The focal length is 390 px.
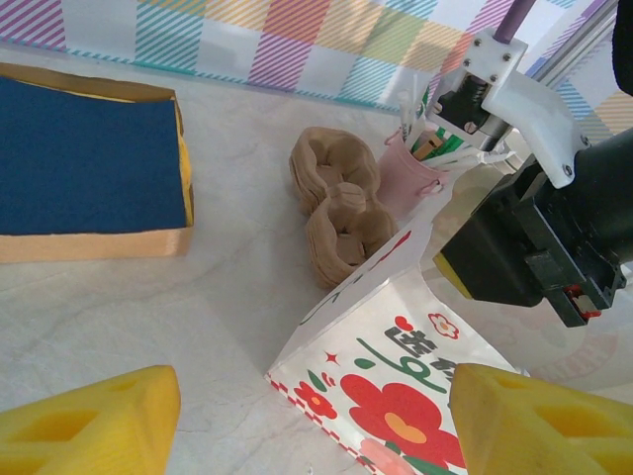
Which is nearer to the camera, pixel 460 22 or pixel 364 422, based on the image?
pixel 364 422

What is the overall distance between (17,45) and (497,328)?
676 millimetres

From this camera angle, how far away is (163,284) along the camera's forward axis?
0.406 metres

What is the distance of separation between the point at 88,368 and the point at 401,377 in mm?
271

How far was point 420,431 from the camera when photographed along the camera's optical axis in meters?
0.274

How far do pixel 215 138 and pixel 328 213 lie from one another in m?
0.211

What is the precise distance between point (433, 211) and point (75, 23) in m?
0.555

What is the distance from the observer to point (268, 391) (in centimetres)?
39.0

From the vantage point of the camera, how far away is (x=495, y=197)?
196 millimetres

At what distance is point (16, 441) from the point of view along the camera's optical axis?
0.061 metres

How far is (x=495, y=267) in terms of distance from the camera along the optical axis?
0.205 meters

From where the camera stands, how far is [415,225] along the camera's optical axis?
236 millimetres

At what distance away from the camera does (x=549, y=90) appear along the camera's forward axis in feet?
0.615

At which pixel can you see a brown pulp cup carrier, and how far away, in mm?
(341,203), 455 mm

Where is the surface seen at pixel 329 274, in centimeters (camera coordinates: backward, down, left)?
(-41.8, 3.8, -2.0)

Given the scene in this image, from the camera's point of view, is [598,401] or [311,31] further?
[311,31]

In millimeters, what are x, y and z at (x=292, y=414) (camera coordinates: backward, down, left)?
(-386, 175, 19)

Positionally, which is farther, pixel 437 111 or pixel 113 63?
pixel 113 63
